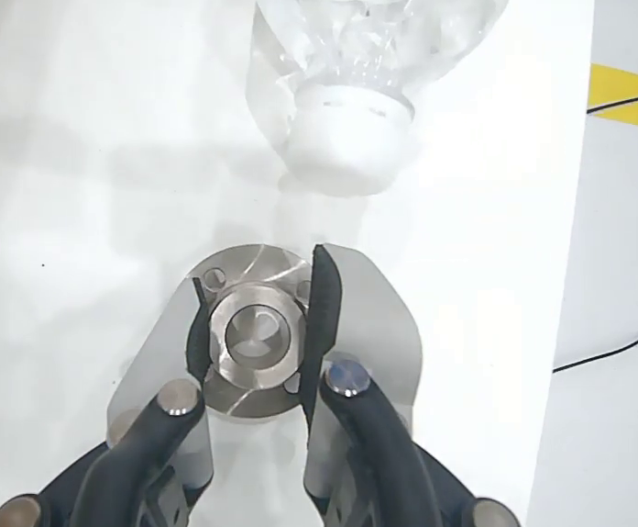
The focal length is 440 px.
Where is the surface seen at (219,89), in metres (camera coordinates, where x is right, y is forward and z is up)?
(-0.035, 0.150, 0.058)

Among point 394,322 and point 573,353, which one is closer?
point 394,322

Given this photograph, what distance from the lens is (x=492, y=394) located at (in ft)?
0.542

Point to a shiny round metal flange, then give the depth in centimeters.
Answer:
[252, 333], 12.3 centimeters

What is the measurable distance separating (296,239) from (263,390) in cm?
5.3

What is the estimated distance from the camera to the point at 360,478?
0.078 meters

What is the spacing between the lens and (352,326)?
0.097m

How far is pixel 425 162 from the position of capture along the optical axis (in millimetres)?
162

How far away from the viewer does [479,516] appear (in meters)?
0.073

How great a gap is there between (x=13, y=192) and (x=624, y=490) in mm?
1021

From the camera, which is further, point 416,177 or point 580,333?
point 580,333

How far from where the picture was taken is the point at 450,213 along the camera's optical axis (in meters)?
0.163

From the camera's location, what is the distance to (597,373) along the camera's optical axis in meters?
0.803

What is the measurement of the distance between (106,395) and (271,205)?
0.084 meters

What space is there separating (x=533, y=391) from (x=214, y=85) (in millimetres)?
158

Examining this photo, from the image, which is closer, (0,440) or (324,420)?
(324,420)

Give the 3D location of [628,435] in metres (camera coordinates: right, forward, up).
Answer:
(0.541, 0.813, -0.306)

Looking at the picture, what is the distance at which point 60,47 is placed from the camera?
0.467 feet
